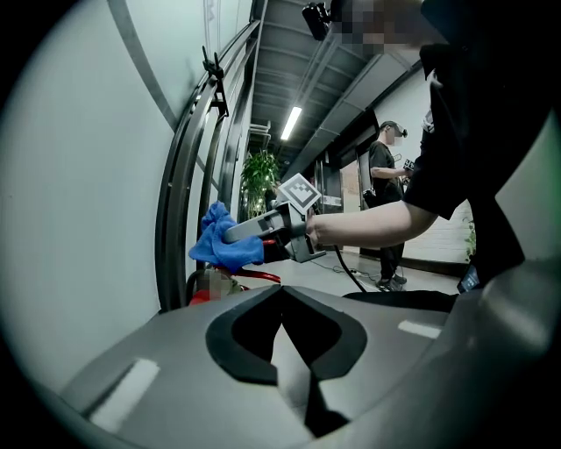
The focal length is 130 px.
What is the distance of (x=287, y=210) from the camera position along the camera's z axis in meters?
0.222

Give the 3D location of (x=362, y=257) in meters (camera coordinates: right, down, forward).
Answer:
(1.734, 0.735, 2.499)

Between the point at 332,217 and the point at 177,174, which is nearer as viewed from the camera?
the point at 332,217

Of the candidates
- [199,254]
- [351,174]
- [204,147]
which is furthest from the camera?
[351,174]

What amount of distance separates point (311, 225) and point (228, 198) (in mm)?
1186

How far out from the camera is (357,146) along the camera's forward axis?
2797mm

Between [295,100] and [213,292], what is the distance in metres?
3.507

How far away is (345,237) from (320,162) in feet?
13.705

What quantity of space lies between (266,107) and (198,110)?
3.258m

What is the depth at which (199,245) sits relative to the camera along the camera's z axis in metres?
0.179

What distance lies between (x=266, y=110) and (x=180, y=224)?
11.793ft

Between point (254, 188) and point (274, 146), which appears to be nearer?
point (254, 188)

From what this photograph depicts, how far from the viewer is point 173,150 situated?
339 mm

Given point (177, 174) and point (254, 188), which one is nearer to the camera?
point (177, 174)

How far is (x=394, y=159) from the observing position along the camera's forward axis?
1.823m

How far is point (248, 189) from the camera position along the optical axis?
6.612 feet

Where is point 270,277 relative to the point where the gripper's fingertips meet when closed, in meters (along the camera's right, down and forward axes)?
(-0.024, 0.032, 0.086)

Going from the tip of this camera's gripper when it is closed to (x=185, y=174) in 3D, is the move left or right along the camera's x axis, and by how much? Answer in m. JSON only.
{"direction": "left", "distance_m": 0.281}

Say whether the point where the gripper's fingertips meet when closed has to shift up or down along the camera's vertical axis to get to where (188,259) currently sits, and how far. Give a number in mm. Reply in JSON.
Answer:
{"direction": "down", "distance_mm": 120}

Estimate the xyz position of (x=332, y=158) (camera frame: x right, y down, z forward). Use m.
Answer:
(1.605, -1.997, 3.696)

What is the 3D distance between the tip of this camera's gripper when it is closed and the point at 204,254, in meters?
0.138

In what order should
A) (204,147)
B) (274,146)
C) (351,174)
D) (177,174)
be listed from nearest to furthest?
(177,174)
(204,147)
(351,174)
(274,146)

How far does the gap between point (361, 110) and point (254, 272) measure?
137.90 inches

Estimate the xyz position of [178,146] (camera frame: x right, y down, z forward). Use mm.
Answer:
(-349, -260, 348)

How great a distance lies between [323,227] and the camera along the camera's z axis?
0.260 m

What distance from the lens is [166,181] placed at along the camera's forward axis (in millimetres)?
333

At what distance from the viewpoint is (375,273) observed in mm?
1439
